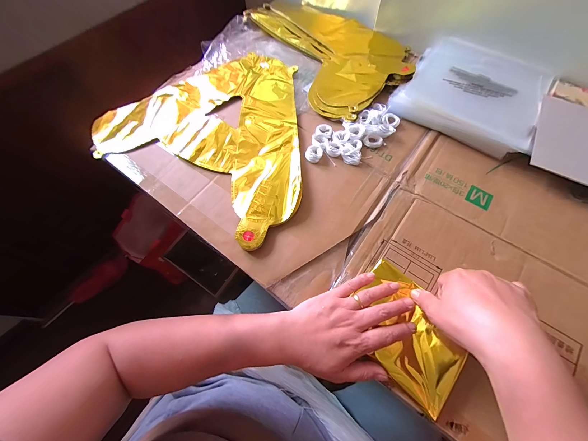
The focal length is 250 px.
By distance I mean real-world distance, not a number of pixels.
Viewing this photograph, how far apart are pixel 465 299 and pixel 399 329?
0.271 ft

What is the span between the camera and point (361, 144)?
0.417 m

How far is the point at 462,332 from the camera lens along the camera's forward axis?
8.57 inches

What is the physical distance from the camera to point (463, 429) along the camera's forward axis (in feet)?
0.862

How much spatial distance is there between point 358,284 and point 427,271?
0.100 metres

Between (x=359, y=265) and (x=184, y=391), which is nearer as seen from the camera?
(x=359, y=265)

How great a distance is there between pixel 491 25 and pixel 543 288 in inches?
22.27

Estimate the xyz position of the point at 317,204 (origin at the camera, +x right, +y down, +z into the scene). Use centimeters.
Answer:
(3.5, -2.4, 37.2)

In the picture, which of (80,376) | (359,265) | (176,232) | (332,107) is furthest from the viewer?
(176,232)

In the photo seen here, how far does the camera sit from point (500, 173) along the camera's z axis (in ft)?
1.283

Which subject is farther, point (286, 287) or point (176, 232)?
point (176, 232)

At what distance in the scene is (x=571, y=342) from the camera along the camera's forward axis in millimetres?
289

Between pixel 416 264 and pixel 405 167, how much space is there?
0.528 feet

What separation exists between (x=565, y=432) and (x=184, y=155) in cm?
52.5

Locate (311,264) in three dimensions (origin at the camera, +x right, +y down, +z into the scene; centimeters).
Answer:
(2.4, 6.1, 34.1)

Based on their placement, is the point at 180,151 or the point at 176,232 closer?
the point at 180,151

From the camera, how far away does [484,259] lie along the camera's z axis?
0.334 meters

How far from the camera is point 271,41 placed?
1.876 feet

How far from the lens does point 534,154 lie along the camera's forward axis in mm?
367

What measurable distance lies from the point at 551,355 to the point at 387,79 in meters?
0.469

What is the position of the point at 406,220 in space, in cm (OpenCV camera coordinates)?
(16.4, 0.0, 36.1)

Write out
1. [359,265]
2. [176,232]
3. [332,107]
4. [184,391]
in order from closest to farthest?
[359,265]
[184,391]
[332,107]
[176,232]

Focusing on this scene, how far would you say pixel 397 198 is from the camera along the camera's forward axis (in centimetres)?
37.6
